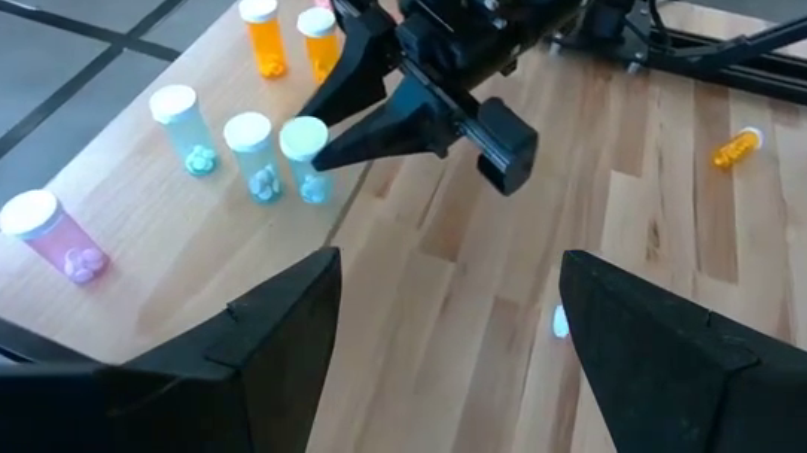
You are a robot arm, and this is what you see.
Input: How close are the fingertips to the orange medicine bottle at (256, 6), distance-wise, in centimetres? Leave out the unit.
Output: 31.4
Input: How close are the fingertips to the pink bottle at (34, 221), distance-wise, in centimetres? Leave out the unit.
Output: 23.9
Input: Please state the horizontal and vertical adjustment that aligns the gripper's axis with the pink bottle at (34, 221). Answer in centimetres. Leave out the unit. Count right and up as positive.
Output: [-20.2, -4.1]
